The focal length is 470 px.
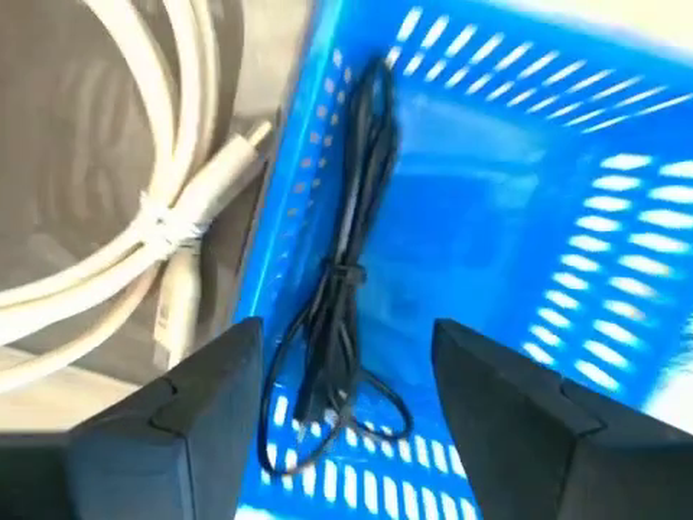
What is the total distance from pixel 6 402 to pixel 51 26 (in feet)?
0.513

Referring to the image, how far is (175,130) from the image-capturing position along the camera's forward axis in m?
0.154

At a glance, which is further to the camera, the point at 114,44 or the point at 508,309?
the point at 508,309

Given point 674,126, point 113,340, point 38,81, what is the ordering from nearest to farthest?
point 674,126
point 38,81
point 113,340

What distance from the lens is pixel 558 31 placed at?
11.0 cm

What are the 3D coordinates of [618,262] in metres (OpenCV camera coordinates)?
(0.092, 0.001, 0.167)

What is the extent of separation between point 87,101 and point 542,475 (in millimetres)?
179

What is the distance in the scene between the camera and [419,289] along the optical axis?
0.603 feet

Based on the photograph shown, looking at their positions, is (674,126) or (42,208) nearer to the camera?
(674,126)

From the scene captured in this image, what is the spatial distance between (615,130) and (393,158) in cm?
7.2

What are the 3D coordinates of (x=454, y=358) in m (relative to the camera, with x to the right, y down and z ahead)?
(0.021, 0.020, 0.095)

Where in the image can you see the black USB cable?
(345, 260)

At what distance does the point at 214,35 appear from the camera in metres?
0.156

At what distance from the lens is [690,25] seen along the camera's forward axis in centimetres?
16.7

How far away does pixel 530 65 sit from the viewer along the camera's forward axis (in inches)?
5.14

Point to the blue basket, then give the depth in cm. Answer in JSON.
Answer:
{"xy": [542, 217], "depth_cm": 17.9}

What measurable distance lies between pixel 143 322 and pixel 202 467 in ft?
0.456

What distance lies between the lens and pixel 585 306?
0.175 meters

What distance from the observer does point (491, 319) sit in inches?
7.43
